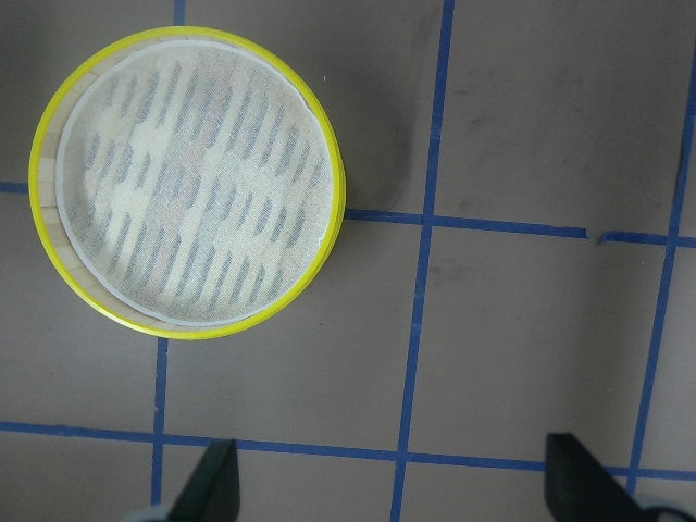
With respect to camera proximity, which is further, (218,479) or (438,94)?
(438,94)

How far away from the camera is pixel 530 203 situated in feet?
1.557

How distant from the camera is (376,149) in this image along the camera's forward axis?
0.466 meters

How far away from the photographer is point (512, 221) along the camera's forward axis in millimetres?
476

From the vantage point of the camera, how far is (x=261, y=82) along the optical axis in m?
0.366

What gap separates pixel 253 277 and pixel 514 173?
260mm

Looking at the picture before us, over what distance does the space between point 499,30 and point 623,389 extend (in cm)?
36.7

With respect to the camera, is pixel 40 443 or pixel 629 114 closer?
pixel 629 114

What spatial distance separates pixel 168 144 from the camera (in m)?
0.377

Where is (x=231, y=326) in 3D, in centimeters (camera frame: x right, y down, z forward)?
(-9.4, 5.3, 38.4)

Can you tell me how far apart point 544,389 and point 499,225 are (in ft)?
0.560

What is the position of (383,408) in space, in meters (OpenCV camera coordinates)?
(0.028, 0.149, 0.498)

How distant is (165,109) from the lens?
1.219 ft

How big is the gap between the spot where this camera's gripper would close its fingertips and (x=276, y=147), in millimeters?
270

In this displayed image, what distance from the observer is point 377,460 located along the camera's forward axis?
19.87 inches

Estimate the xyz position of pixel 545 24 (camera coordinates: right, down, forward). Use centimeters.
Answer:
(17.3, -21.1, 45.4)

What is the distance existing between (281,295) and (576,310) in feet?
0.953

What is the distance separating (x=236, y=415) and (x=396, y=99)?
1.120 ft

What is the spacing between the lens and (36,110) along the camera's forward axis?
1.505 feet

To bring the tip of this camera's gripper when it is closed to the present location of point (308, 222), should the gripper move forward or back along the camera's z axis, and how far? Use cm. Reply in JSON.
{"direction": "forward", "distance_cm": 22.8}

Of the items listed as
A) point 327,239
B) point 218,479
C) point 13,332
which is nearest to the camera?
point 218,479

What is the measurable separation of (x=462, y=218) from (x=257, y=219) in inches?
7.79

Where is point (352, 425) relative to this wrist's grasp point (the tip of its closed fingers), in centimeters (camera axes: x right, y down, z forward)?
(-1.3, 10.7, 34.0)

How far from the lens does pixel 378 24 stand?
453 mm

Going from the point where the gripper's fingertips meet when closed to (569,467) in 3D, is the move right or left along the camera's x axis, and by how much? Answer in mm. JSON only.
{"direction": "right", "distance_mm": 44}

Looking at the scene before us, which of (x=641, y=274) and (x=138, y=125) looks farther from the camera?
(x=641, y=274)

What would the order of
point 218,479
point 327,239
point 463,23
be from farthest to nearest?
point 463,23, point 327,239, point 218,479
